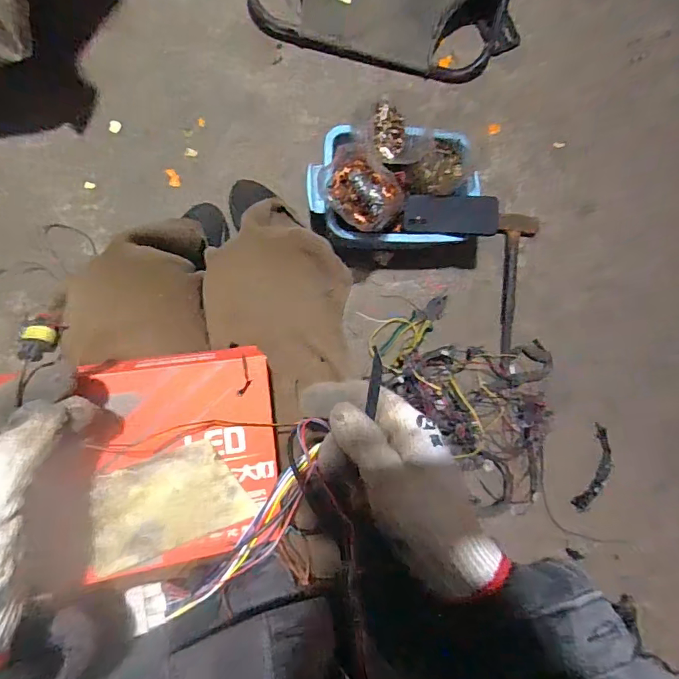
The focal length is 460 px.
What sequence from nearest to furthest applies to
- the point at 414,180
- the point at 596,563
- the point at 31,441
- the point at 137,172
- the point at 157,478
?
the point at 31,441 < the point at 157,478 < the point at 414,180 < the point at 137,172 < the point at 596,563

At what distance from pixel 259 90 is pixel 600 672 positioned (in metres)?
0.96

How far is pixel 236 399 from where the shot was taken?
35.1 cm

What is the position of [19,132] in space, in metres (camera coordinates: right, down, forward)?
(-0.565, -0.365, 0.817)

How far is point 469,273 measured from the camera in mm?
927

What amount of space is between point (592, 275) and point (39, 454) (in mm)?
1050

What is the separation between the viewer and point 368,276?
0.93 metres

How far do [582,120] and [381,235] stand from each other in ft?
1.64

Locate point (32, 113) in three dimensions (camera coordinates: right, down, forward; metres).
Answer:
(-0.540, -0.399, 0.816)

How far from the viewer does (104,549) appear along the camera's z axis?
0.34 metres

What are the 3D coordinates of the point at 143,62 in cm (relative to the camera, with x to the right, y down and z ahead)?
(-36.2, -51.2, 85.7)

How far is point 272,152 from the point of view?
2.885 ft

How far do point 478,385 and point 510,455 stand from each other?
0.527 ft

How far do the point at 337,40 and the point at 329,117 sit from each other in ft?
0.46

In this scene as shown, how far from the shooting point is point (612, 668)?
26.6 centimetres

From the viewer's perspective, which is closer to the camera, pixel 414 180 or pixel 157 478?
pixel 157 478

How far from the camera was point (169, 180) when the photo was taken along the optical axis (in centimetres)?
86.0

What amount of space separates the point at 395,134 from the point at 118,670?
2.458ft

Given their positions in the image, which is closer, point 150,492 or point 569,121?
point 150,492

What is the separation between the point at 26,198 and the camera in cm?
83.1

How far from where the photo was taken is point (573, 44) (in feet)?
3.13

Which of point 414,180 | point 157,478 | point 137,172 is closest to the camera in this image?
point 157,478
